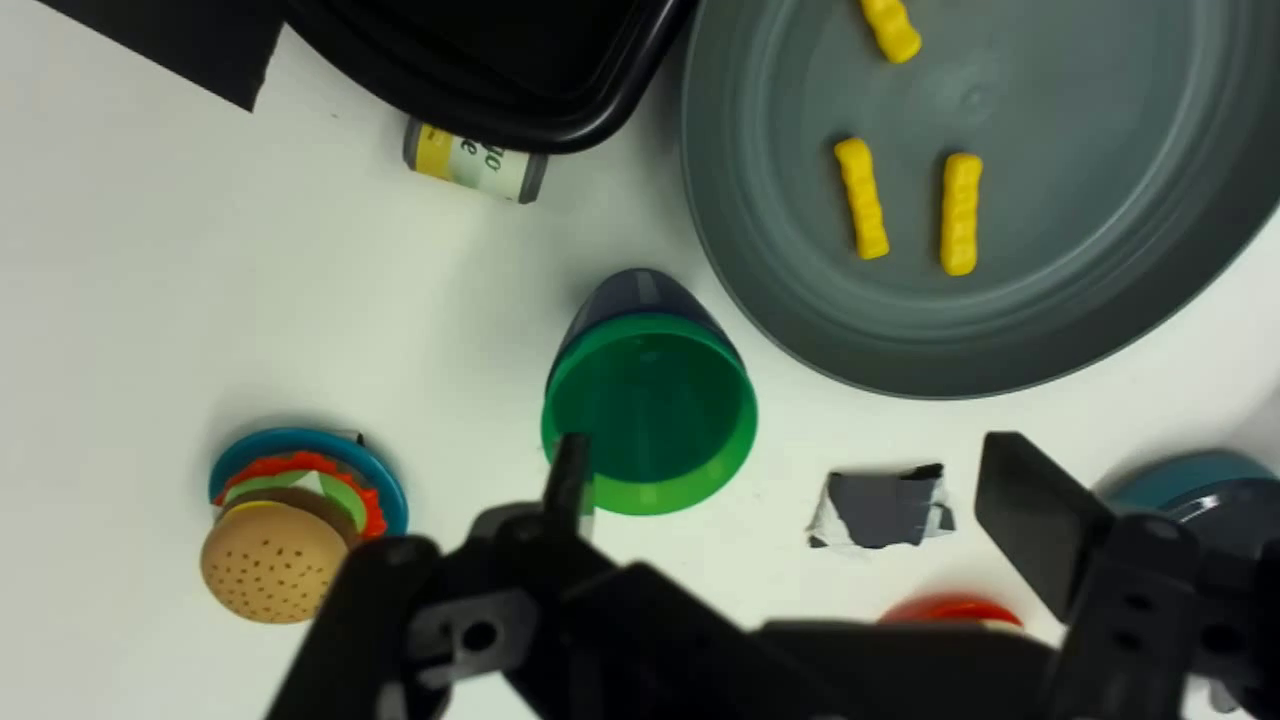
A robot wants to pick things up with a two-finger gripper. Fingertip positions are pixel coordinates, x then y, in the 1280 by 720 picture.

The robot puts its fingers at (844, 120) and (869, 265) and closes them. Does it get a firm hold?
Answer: Yes

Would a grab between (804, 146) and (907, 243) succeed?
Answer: No

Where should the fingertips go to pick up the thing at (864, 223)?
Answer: [[822, 209], [897, 182]]

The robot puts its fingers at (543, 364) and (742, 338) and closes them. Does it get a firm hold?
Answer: Yes

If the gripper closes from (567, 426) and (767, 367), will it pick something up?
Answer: Yes

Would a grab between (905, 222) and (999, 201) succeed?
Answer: Yes

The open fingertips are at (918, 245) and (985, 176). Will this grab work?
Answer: No

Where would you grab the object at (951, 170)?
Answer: [[913, 216], [991, 205]]

